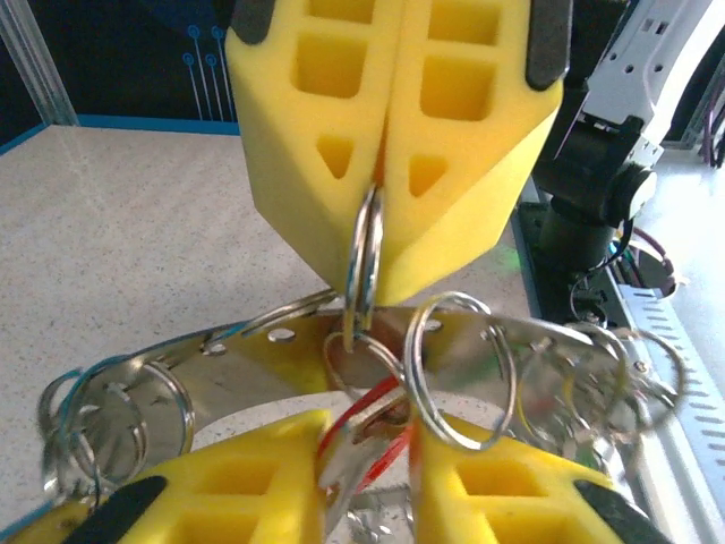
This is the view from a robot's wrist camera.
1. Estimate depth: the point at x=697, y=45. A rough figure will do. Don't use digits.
Thirty-one centimetres.
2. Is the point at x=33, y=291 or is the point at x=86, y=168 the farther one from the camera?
The point at x=86, y=168.
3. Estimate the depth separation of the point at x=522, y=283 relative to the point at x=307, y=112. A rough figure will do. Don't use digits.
Thirty-six centimetres.
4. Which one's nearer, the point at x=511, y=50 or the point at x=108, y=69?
The point at x=511, y=50.
